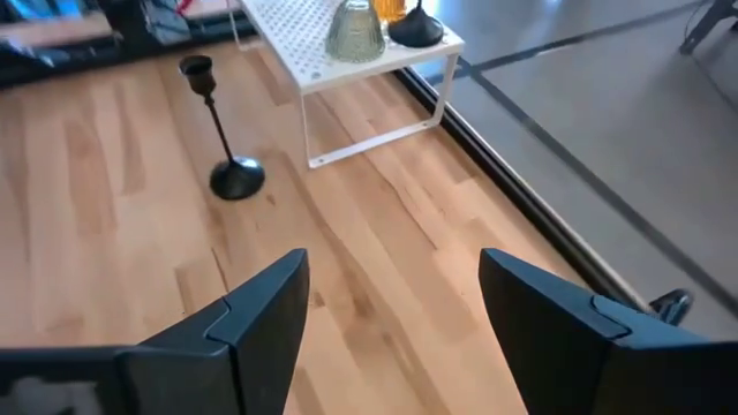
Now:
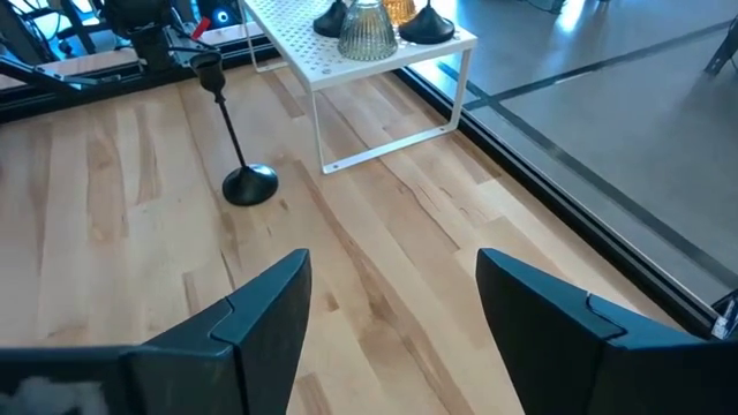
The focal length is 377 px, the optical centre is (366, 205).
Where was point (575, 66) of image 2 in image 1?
[558, 37]
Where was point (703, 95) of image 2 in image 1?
[675, 75]
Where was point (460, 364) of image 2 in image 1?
[433, 358]
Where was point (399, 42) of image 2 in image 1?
[387, 42]
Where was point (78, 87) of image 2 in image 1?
[50, 63]
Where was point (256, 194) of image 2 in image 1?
[243, 188]
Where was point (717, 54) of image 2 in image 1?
[694, 32]
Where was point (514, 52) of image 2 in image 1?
[499, 19]
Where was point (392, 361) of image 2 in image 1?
[373, 355]
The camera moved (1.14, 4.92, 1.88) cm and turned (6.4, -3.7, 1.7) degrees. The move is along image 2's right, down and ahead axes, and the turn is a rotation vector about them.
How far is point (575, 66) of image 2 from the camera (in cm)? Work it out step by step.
In image 1: (558, 37)
Lens distortion: small
With the camera's turn undone = (558, 37) rotated by (-6.4, 3.7, -1.7) degrees = (576, 75)
Disparity in y = 75 - 66 = 9 px, too small to triangulate
Depth: about 237.2 cm
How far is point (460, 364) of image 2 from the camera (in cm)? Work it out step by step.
In image 1: (433, 358)
Lens distortion: small
With the camera's turn undone = (433, 358) rotated by (-6.4, 3.7, -1.7) degrees = (468, 410)
Disparity in y = 410 - 364 = 46 px
Pixels from centre = 410 - 205 = 205 px
Depth = (focal length * move down - pixels from centre * move ahead) / disparity = (377 * 4.92 - 205 * 1.88) / 46 = (1854.84 - 385.4) / 46 = 1469.44 / 46 = 31.9 cm
